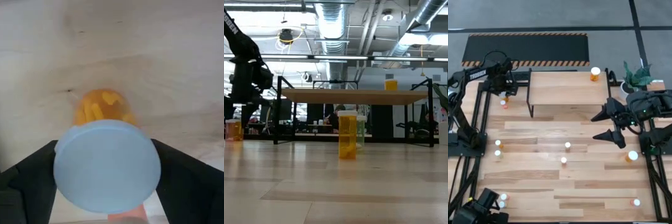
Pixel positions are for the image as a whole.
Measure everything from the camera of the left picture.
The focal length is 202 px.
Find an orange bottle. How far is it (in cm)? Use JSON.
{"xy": [101, 108], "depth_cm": 12.5}
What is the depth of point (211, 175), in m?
0.065
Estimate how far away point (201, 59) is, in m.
0.128
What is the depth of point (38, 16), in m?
0.122
